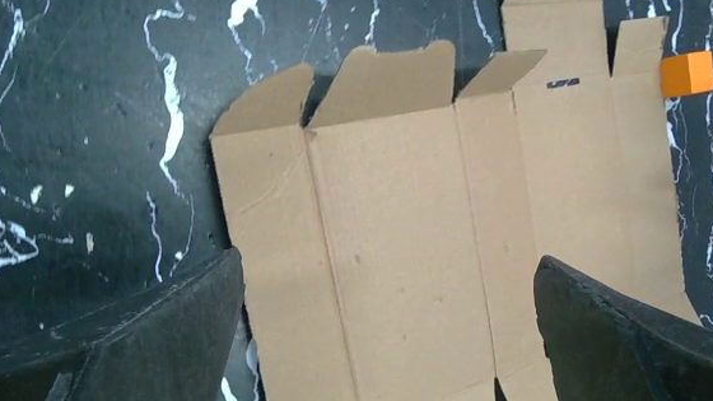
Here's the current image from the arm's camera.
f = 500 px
Suppose the gripper slides to the right. Is it moving away from the small orange block at (688, 74)?
A: No B: Yes
A
In this gripper-camera shot, is the paper box at (394, 223) positioned within 59 mm of the fingertips, measured point to point?
A: Yes B: No
B
Does the paper box at (394, 223) need to move down or up in the image so that it reaches the small orange block at (688, 74)?
A: up B: down
A
